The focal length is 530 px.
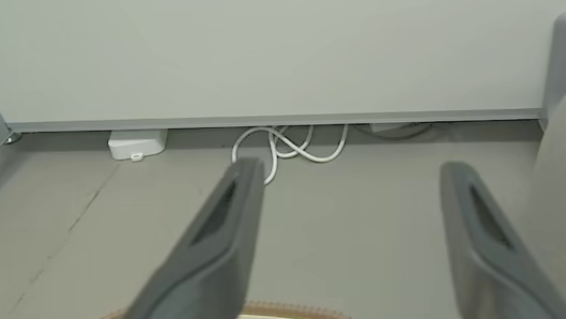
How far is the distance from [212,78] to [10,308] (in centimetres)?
42.8

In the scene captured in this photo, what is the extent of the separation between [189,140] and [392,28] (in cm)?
44.5

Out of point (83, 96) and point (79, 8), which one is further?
point (83, 96)

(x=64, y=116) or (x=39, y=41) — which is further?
(x=64, y=116)

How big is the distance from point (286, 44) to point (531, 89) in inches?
15.04

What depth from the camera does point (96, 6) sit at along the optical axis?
0.806m

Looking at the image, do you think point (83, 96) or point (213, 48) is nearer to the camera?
point (213, 48)

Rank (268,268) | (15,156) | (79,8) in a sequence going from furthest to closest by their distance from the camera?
(15,156) > (79,8) > (268,268)

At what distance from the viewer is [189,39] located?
0.812 m

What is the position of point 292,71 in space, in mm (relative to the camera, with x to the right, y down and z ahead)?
(15, -137, 817)

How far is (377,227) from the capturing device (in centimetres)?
75.8

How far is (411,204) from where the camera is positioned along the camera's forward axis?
30.72 inches

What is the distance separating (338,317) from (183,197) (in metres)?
0.475

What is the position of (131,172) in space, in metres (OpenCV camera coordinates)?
(-0.262, 0.023, 0.955)

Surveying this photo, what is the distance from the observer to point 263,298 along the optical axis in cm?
69.9

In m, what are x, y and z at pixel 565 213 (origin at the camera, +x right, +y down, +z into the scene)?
(0.223, 0.043, 0.389)

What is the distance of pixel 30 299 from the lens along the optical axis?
0.766 meters

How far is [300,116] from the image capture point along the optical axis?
0.869 m

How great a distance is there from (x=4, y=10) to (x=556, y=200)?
2.681 feet

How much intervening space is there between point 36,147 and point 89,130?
155 mm

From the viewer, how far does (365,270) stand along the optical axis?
0.703 meters

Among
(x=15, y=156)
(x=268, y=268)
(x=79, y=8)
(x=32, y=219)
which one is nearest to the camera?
(x=268, y=268)

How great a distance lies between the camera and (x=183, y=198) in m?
0.877
